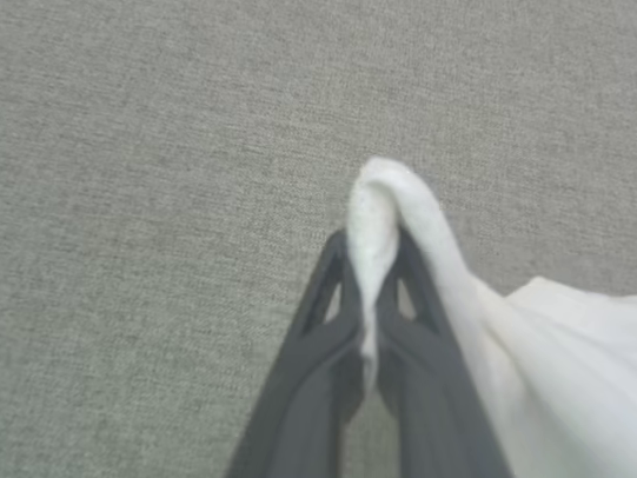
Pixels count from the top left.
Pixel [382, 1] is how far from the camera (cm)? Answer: 25.4
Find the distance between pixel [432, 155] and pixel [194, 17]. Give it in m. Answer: 0.113
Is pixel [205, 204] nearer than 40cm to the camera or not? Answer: Yes.
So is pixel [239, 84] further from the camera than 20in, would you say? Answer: No.
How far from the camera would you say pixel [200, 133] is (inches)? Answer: 8.1
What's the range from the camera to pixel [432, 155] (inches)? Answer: 8.2
